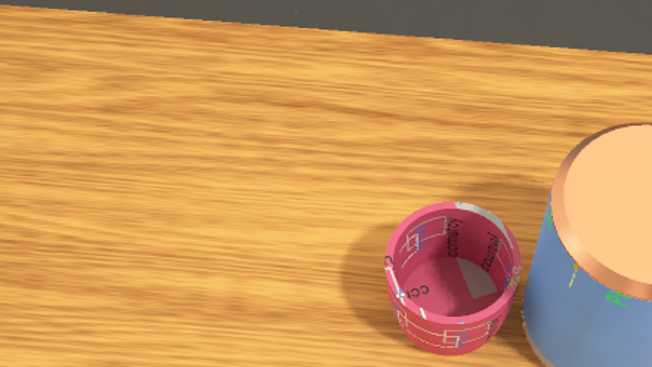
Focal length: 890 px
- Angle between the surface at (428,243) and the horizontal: 85 degrees
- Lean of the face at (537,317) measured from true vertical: 0 degrees
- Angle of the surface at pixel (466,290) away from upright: 90 degrees
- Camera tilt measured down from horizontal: 58 degrees
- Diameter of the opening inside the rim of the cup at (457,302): 2 inches
